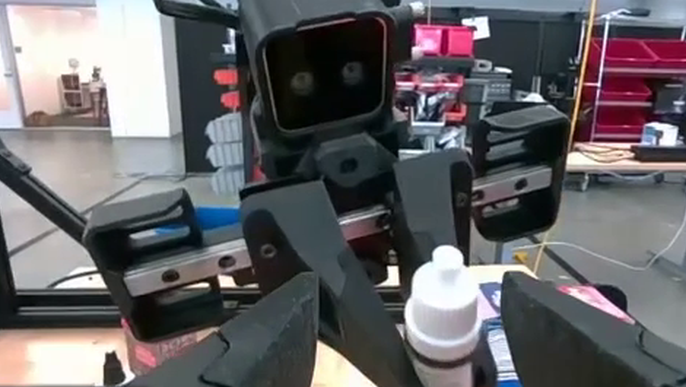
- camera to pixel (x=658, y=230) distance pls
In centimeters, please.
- 351.6 cm
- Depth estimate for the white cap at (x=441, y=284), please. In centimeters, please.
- 10.0 cm
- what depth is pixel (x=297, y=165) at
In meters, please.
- 0.184 m
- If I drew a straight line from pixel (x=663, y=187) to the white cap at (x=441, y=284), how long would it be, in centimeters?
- 570.5 cm
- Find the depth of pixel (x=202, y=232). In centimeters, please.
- 18.3 cm
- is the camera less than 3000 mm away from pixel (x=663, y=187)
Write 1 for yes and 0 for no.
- 0
